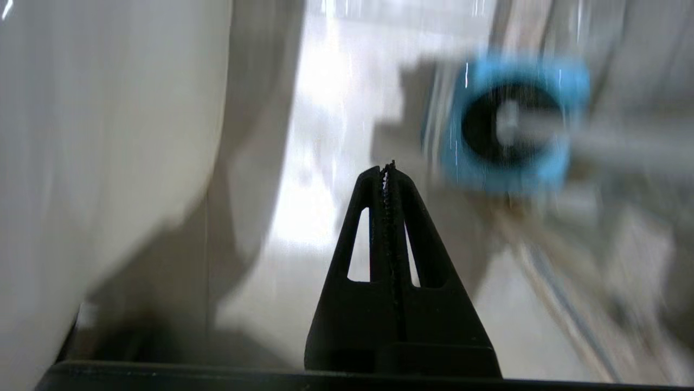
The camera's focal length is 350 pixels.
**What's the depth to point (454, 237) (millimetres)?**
It's 492 millimetres away.

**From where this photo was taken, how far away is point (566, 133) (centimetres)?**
Depth: 27.1 centimetres.

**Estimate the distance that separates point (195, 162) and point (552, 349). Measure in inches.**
Somewhere around 22.8 inches.

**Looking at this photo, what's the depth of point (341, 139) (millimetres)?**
I'd say 456 millimetres.

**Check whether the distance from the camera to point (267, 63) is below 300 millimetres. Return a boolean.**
False

